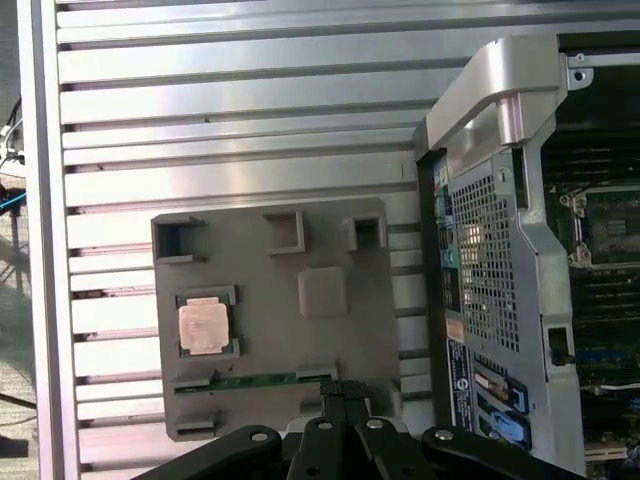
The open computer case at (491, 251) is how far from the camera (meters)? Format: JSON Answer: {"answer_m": 0.259}
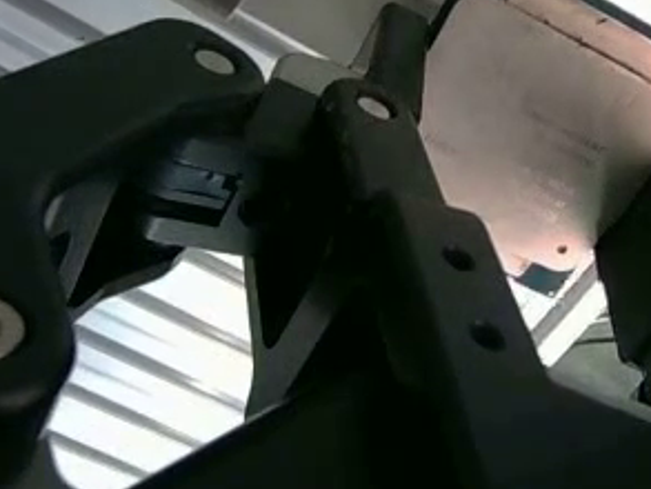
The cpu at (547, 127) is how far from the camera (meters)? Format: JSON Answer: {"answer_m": 0.140}
